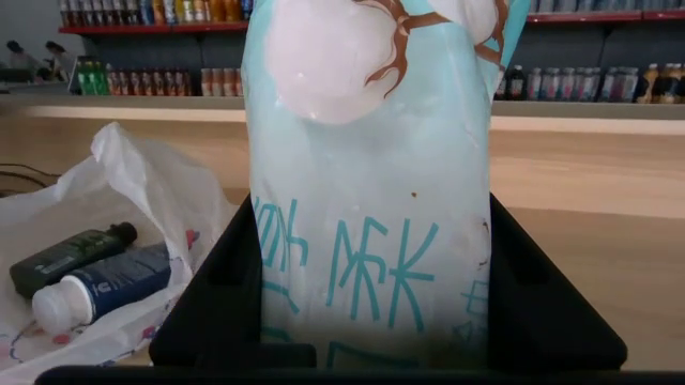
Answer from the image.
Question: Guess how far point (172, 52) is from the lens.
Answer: approximately 2.064m

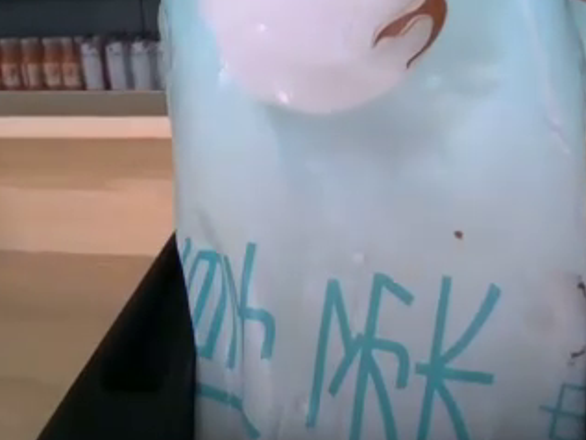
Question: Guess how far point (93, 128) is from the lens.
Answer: approximately 0.484m

